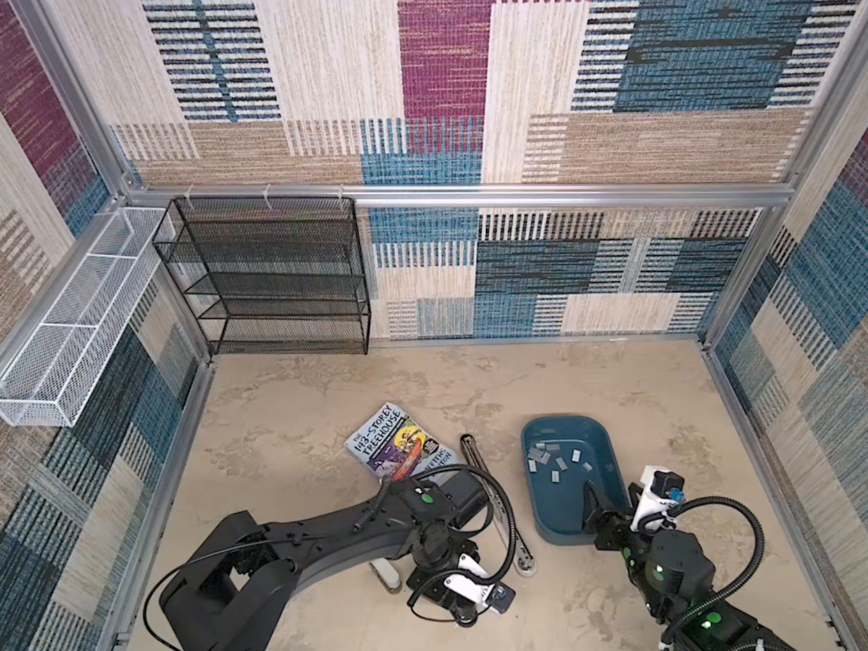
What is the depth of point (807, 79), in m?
0.84
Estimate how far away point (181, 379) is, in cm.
118.1
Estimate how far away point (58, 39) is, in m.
0.77
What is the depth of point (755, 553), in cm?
61.2
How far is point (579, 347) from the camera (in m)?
1.23
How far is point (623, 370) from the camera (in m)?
1.19
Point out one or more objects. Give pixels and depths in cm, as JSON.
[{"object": "teal plastic tray", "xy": [564, 453], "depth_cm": 102.9}, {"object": "staple strips in tray", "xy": [540, 455], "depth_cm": 102.8}, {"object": "white wire mesh basket", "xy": [42, 388], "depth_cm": 70.6}, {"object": "black wire mesh shelf", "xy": [260, 271], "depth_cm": 112.3}]
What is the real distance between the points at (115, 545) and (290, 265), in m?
0.62
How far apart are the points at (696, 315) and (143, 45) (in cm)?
117.7
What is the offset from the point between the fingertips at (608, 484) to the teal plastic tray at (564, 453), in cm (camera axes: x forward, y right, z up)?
20.5, -2.1, 2.6
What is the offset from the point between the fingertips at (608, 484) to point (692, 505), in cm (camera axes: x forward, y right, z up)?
-15.1, 5.8, 0.0
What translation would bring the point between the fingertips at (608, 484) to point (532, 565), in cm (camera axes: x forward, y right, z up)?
6.4, -10.7, -14.6
